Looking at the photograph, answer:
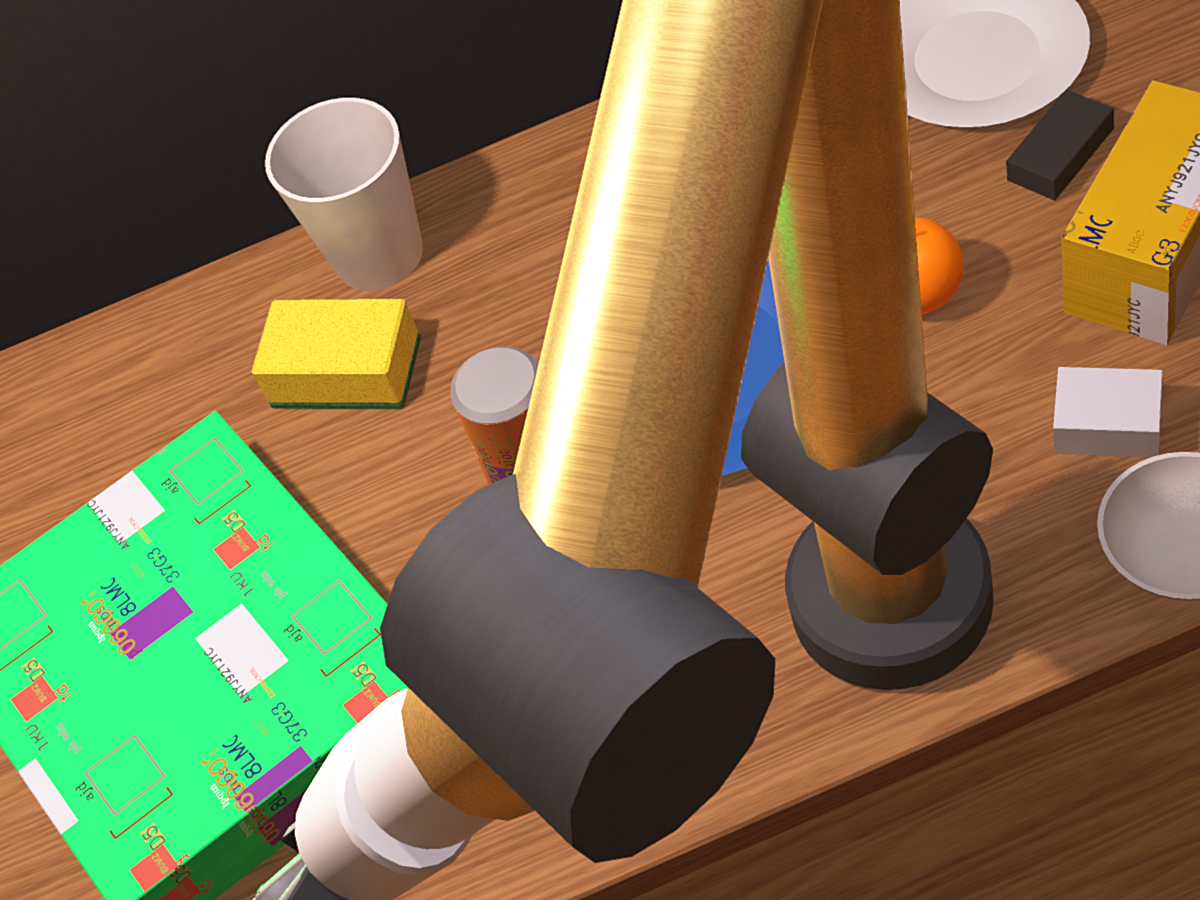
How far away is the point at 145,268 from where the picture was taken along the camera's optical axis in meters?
1.602

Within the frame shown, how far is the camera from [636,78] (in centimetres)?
69.0

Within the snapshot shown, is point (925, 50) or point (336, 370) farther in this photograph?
point (925, 50)

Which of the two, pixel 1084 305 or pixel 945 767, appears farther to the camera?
pixel 945 767

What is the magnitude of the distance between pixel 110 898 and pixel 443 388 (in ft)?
1.282

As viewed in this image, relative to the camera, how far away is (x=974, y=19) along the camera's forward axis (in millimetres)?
1440

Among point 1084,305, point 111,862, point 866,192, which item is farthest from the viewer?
point 1084,305

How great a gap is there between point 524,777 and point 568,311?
0.489 ft

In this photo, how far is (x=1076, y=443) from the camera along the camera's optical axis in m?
1.223

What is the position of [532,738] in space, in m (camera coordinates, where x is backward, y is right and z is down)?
(-0.635, -0.020, 0.087)

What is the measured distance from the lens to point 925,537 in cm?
106.9

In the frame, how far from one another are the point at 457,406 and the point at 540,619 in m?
0.545

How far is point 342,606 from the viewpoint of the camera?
1.214 m

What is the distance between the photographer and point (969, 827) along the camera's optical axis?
6.135ft

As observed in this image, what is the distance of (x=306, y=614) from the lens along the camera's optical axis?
47.88 inches

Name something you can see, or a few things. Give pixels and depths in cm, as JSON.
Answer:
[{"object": "box", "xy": [1060, 144], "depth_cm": 134.1}, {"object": "block", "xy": [1108, 412], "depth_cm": 121.3}]

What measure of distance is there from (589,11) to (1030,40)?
33.5 cm

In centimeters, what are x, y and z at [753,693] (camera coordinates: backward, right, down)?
(-66.8, 4.8, 7.7)
